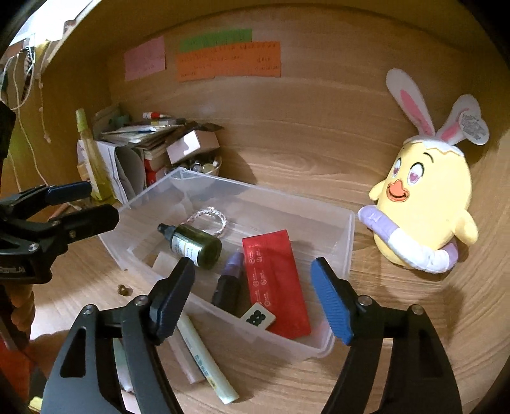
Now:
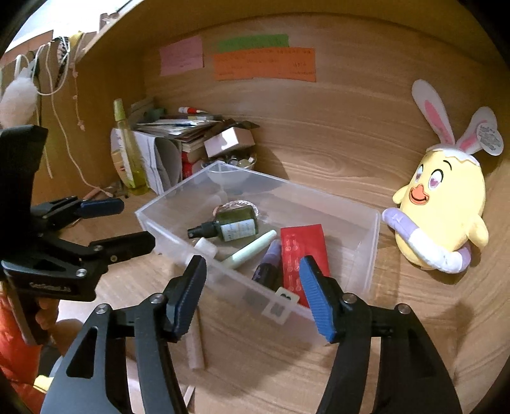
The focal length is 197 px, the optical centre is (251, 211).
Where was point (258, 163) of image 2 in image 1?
[223, 166]
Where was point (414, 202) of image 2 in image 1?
[392, 199]
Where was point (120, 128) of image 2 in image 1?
[82, 139]
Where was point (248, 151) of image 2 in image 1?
[213, 154]
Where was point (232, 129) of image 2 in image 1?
[193, 132]
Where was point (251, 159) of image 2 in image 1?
[215, 163]
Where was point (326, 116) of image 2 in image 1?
[294, 112]
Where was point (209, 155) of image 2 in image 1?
[172, 161]
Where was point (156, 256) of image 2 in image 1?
[123, 272]
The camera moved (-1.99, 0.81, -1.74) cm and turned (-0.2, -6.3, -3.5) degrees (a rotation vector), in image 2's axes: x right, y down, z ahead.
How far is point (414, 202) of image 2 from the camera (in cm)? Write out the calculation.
In image 1: (392, 199)
Lens distortion: too large to triangulate
Estimated depth ≈ 19.3 cm
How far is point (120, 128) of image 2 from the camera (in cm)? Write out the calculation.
In image 1: (82, 139)
Lens distortion: too large to triangulate
Estimated depth ≈ 29.9 cm
